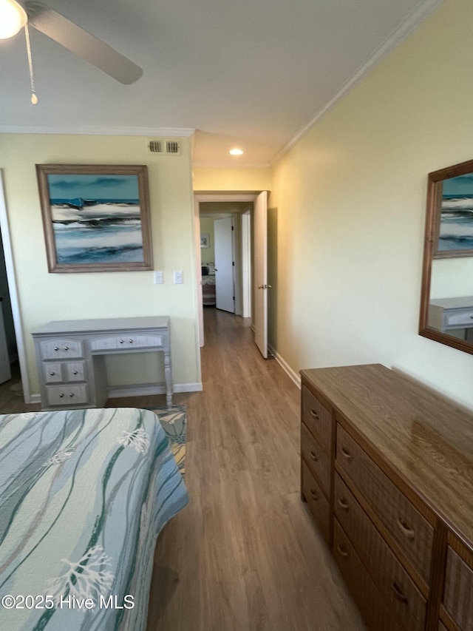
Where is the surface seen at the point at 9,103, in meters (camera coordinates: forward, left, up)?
(2.38, 1.59, 1.48)

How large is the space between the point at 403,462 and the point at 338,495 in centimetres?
52

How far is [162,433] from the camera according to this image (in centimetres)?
160

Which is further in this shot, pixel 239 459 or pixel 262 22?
pixel 239 459

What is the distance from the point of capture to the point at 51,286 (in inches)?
123

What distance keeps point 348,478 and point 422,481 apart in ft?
1.41

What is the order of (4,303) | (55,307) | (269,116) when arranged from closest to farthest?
(269,116) < (55,307) < (4,303)

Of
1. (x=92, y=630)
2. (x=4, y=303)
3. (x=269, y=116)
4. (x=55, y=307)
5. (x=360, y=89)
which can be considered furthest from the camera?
(x=4, y=303)

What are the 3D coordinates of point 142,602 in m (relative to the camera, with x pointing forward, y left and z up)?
(1.03, 0.28, -0.87)

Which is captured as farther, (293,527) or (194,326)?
(194,326)

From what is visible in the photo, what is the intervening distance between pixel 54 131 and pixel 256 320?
3250 mm

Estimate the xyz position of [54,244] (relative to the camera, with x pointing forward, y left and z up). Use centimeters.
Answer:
(301, 161, 63)

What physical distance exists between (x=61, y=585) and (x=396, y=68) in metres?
2.38

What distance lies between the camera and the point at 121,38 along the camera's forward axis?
1.66m

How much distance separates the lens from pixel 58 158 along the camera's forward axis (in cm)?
295

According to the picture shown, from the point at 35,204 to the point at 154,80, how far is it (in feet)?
5.35

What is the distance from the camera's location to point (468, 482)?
93 cm

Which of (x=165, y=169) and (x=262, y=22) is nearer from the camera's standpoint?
(x=262, y=22)

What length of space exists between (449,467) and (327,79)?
2.18 m

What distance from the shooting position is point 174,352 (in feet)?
11.1

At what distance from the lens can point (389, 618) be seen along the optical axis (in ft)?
3.53

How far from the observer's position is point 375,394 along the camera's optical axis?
1500 mm

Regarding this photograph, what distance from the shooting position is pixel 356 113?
2100 millimetres
